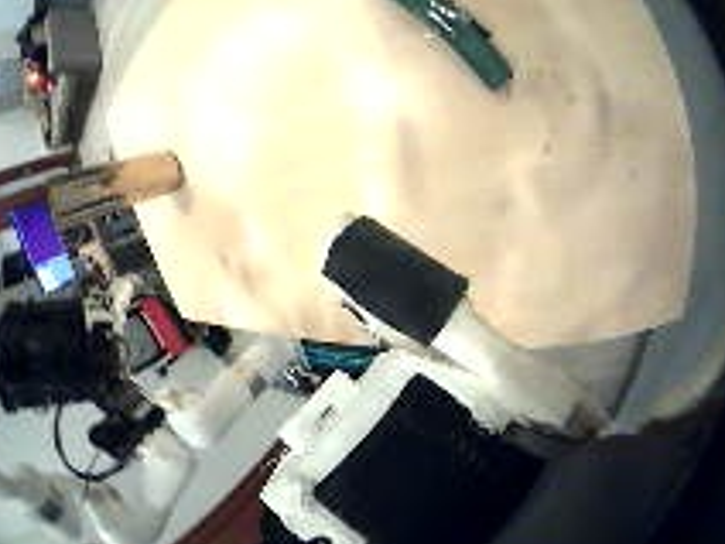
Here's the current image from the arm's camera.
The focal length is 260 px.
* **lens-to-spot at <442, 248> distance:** 33.8 cm
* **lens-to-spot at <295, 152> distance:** 34.0 cm
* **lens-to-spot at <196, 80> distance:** 32.1 cm
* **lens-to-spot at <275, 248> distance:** 44.0 cm
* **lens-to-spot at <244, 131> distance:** 34.8 cm
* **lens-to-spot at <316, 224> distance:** 38.6 cm
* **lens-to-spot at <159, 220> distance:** 55.4 cm
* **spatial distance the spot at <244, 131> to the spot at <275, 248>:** 20.9 cm
